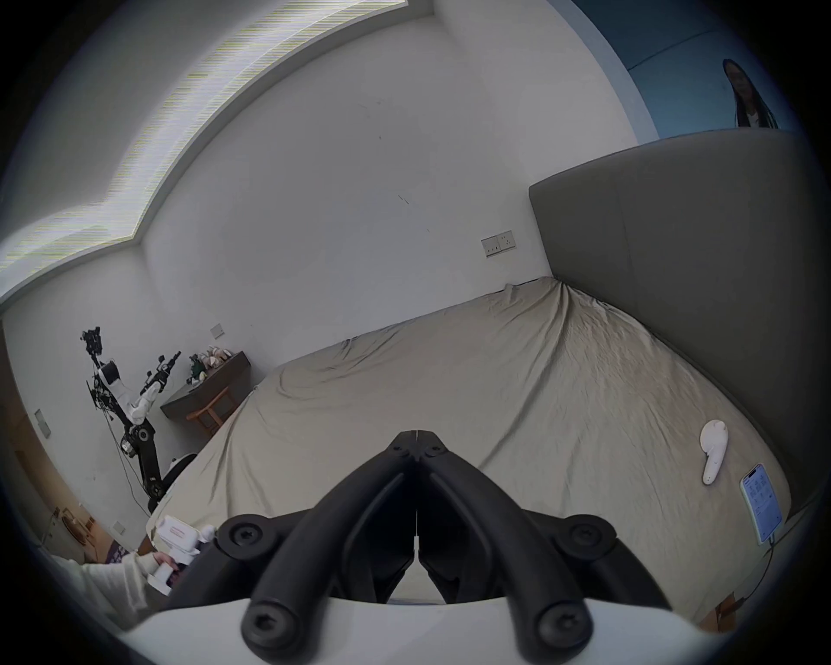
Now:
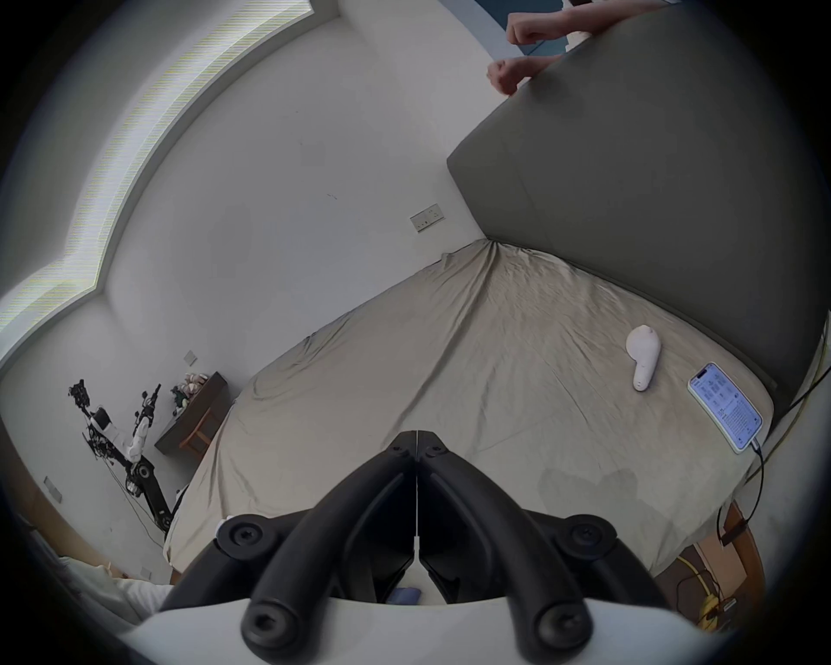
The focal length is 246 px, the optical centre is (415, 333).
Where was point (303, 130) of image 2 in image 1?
[385, 124]
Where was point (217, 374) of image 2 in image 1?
[242, 354]
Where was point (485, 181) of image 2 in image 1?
[576, 222]
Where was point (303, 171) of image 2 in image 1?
[378, 166]
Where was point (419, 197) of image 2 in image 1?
[495, 220]
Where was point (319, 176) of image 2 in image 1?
[394, 176]
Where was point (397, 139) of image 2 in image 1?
[482, 155]
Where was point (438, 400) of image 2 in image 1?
[516, 463]
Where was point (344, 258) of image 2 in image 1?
[405, 268]
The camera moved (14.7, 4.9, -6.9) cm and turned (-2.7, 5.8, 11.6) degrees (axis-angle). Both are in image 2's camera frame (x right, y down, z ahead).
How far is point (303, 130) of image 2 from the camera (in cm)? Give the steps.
Same point in image 1: (385, 124)
Lens distortion: too large to triangulate
Depth ≈ 97.7 cm
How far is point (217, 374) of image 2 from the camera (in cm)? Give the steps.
Same point in image 1: (242, 354)
Lens distortion: too large to triangulate
Depth ≈ 161.3 cm
